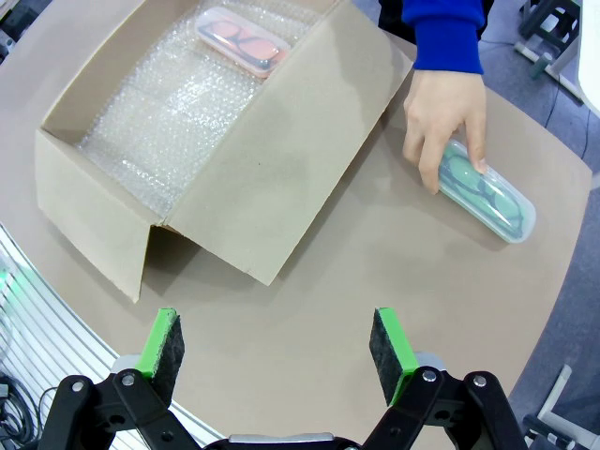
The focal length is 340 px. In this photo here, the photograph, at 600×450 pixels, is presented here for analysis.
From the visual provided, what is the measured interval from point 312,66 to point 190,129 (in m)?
0.183

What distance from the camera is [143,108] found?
1.409 feet

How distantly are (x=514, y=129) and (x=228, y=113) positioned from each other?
40.4 centimetres

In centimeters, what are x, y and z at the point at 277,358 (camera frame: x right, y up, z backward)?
(-2.7, -14.9, -37.9)

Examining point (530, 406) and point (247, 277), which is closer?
point (247, 277)

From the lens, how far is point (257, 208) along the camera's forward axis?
1.128 ft

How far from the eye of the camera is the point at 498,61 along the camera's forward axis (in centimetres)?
138.4

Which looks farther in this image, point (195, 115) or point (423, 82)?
point (195, 115)

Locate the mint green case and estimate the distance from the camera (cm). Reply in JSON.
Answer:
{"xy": [499, 202], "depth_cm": 36.6}

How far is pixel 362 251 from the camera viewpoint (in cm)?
39.3

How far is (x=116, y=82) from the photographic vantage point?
0.421 m

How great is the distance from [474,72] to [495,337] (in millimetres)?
315

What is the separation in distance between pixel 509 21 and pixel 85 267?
222.7 cm

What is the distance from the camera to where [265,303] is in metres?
0.391

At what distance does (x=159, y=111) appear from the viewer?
427mm

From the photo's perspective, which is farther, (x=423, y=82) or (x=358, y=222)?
(x=358, y=222)

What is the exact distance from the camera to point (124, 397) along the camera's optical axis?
7.8 centimetres

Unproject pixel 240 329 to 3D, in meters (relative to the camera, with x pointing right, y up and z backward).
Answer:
(-0.071, -0.116, -0.387)
